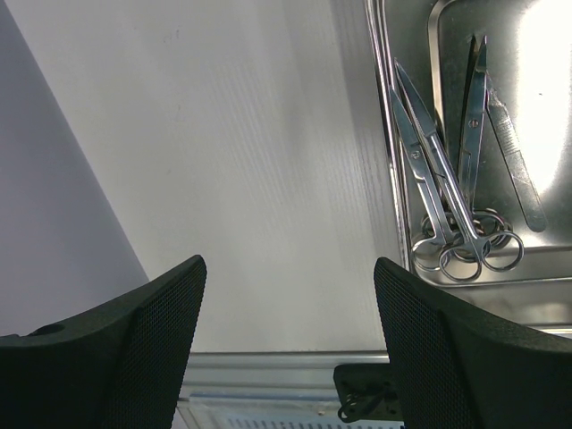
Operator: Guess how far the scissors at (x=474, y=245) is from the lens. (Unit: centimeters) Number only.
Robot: 24.0
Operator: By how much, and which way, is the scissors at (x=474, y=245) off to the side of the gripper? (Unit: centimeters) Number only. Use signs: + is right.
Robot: 12.7
